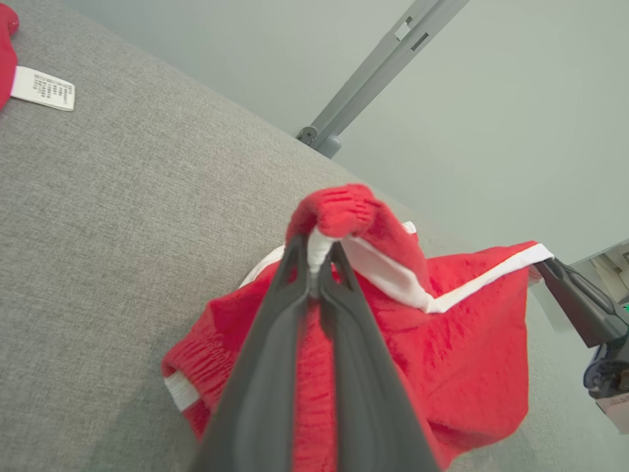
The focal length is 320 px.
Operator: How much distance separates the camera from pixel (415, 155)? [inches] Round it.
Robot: 28
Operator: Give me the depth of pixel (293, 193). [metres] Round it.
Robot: 0.27
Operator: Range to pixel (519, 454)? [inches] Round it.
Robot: 11
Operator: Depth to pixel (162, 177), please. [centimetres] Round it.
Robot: 20
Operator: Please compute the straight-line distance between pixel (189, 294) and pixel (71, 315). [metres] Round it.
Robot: 0.05
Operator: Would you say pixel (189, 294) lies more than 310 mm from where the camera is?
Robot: No.
